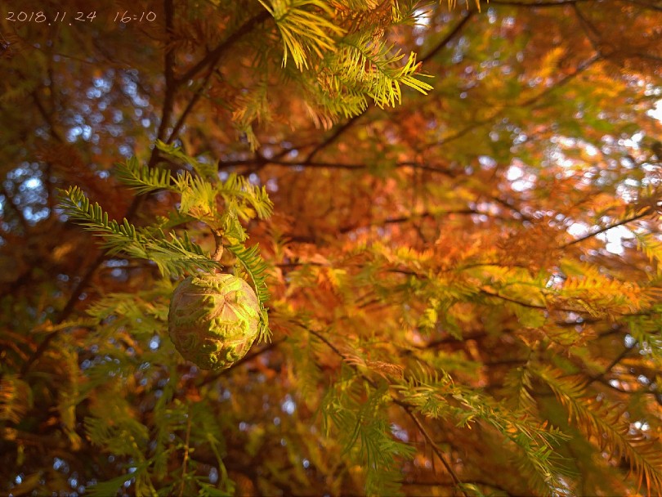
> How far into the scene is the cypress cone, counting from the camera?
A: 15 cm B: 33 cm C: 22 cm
A
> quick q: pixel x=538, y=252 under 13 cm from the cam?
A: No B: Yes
A
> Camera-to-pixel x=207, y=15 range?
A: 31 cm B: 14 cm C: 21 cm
C
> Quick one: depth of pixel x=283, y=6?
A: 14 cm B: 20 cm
A
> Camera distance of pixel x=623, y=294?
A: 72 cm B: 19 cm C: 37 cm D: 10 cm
B
